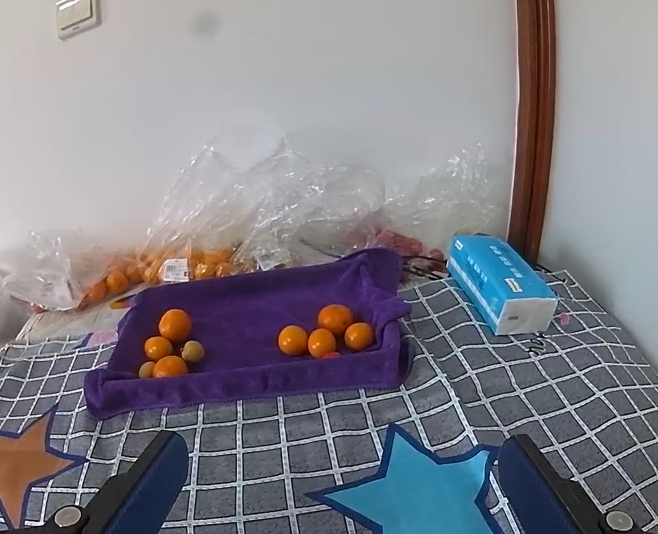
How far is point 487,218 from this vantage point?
0.658m

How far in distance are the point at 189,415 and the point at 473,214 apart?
0.527 meters

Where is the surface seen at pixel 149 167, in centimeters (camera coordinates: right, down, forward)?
(-31.4, -18.5, 62.9)

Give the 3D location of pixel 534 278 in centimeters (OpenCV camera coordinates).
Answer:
(25.4, 0.7, 44.3)

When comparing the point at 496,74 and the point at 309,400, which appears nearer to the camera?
the point at 309,400

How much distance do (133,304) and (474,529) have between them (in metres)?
0.495

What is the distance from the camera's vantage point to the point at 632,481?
8.86 inches

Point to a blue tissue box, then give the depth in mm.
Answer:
[502,291], 419 mm

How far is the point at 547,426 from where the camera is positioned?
0.307 metres

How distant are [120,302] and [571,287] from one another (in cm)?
73.3

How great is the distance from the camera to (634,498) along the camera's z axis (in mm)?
211

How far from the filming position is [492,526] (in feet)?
0.765

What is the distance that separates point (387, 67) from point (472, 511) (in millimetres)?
640

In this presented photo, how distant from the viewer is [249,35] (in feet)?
1.832

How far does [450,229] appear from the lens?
2.102 ft

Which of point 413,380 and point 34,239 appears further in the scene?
point 34,239

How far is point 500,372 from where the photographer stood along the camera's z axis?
0.373 meters

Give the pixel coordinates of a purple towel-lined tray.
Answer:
[248,300]

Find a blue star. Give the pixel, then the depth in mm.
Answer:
[426,507], 257 mm

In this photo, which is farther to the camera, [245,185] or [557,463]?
[245,185]
